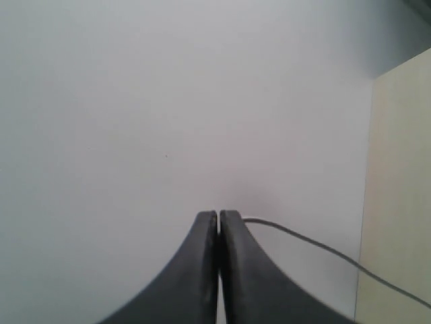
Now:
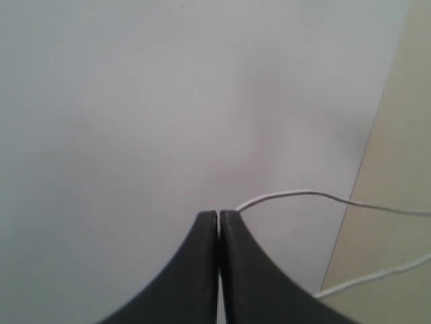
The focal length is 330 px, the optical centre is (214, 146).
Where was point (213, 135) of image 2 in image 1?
hidden
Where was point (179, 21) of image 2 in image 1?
[162, 166]
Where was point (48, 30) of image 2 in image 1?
[38, 185]
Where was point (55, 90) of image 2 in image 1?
[37, 243]
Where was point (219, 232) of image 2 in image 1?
on the gripper
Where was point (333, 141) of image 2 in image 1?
[323, 270]
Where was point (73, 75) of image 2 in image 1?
[57, 227]
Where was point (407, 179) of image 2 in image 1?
[405, 308]
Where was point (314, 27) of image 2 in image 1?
[286, 160]
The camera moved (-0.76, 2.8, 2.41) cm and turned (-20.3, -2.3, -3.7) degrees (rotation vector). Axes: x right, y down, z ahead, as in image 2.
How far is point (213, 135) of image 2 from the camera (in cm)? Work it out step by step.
Match in image 1: hidden, so can't triangulate
Depth by eye ≈ 61.3 cm
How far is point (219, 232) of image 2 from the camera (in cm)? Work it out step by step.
Match in image 1: it moves with the camera, so can't triangulate
Depth by eye ≈ 10.3 cm
